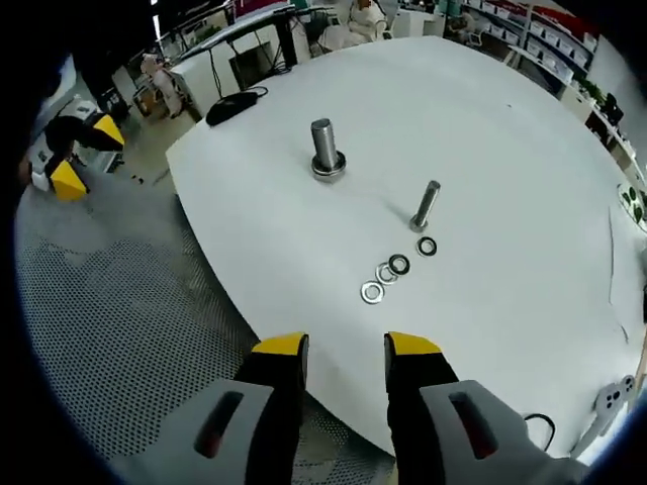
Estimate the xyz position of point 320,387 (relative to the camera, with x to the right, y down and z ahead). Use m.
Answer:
(-0.014, 0.117, 0.141)

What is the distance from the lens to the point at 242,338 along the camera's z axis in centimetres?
17.3

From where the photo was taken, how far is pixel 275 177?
233 mm

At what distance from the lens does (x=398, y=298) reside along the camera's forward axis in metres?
0.165

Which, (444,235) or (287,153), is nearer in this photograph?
(444,235)

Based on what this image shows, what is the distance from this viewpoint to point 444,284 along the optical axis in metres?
0.165

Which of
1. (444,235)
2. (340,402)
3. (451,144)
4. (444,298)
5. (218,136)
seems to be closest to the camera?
(340,402)

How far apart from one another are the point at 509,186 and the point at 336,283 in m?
0.240

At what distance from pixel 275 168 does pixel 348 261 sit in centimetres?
14.6

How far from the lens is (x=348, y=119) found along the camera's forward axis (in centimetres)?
26.6

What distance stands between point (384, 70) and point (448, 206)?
1.210 ft

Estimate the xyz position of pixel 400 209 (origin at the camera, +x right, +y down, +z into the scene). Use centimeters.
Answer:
(6.0, -3.1, 19.9)

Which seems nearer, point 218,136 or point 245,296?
point 245,296

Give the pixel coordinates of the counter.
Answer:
[526, 162]

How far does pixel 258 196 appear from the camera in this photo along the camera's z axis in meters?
0.224

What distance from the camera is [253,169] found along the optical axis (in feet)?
0.801

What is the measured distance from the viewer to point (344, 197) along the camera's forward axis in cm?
21.0

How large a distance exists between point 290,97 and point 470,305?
16.15 inches
